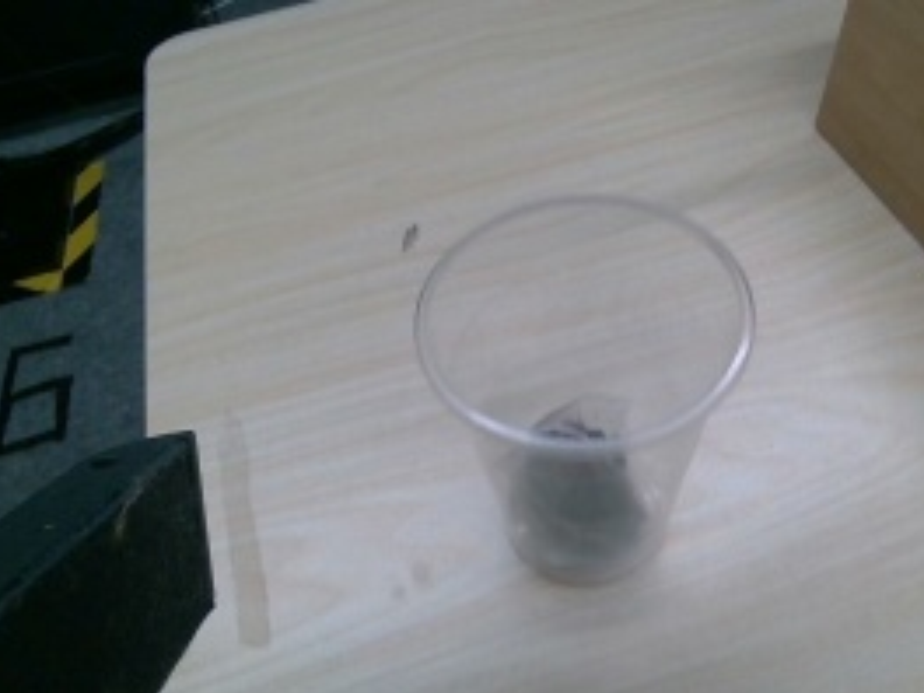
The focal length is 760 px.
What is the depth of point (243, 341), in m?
0.292
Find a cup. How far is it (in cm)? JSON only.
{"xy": [582, 376], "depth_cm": 21.3}
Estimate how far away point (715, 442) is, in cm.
24.5
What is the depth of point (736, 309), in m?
0.152
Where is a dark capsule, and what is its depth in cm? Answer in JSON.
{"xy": [572, 474], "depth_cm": 15.4}
